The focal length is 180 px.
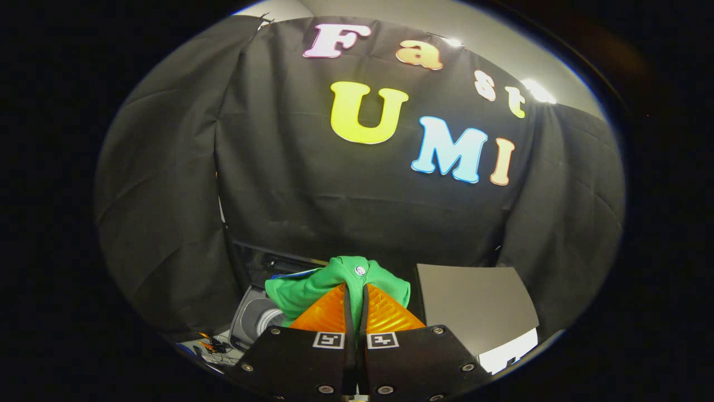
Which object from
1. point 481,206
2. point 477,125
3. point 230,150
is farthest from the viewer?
point 481,206

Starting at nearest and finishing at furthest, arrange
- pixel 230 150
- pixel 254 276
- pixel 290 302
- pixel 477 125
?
1. pixel 290 302
2. pixel 254 276
3. pixel 230 150
4. pixel 477 125

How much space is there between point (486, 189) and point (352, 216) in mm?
747

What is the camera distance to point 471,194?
843 mm

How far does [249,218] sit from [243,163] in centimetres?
28.9

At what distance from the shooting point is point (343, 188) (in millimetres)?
807

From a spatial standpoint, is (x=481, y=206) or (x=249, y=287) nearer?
(x=249, y=287)

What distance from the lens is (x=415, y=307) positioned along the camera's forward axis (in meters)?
0.32

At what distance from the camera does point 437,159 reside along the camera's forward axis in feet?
2.56

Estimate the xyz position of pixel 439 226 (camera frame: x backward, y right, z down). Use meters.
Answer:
(-0.923, 0.422, 0.111)

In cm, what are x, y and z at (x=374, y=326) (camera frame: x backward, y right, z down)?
(-7.6, 0.7, 7.1)

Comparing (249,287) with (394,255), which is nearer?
(249,287)

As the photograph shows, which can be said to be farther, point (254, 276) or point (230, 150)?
point (230, 150)

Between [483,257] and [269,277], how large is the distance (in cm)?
130.8

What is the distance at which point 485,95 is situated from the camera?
603 mm

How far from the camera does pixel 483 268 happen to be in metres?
0.41

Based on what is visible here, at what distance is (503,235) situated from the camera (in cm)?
90.7

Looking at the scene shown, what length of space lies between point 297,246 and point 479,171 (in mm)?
1049

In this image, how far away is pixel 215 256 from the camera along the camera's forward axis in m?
0.63

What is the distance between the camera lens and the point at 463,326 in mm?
236

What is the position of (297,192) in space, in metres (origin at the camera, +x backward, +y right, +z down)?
(-0.769, -0.282, -0.079)

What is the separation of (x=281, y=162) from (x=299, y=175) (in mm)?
101

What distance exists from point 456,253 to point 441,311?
2.866ft
